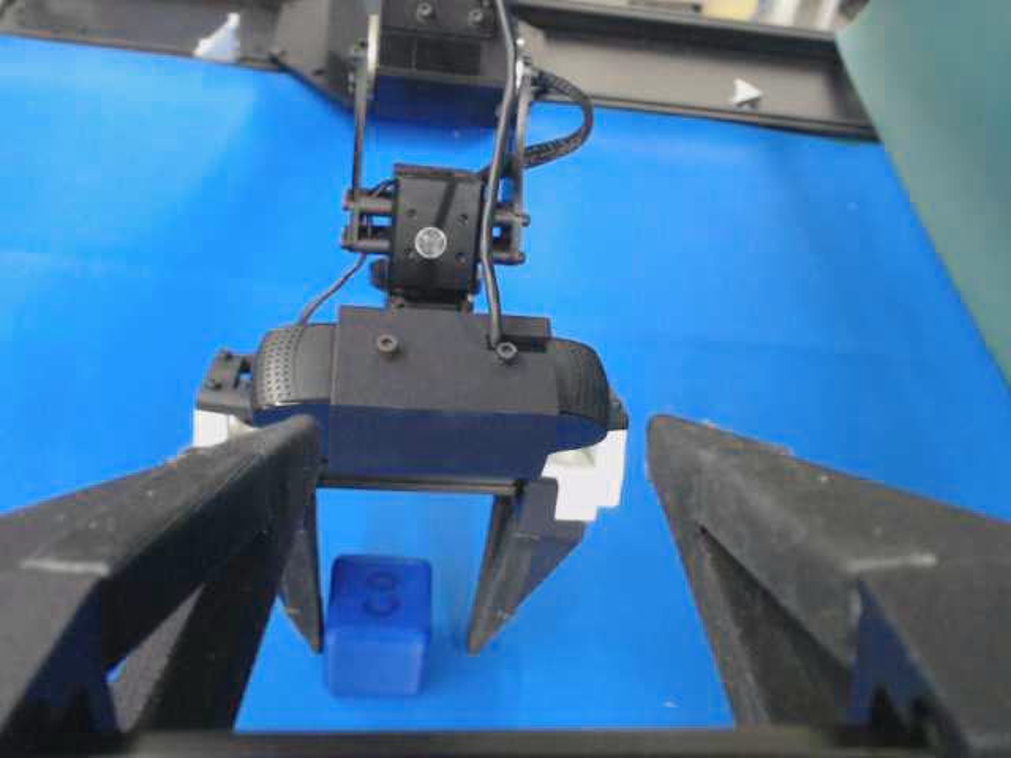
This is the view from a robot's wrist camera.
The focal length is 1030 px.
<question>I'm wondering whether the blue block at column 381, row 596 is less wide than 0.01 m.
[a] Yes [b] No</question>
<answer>[b]</answer>
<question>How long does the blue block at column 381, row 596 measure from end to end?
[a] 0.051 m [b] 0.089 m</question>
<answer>[a]</answer>
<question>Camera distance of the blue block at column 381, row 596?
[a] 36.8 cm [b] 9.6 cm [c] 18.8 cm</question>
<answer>[a]</answer>
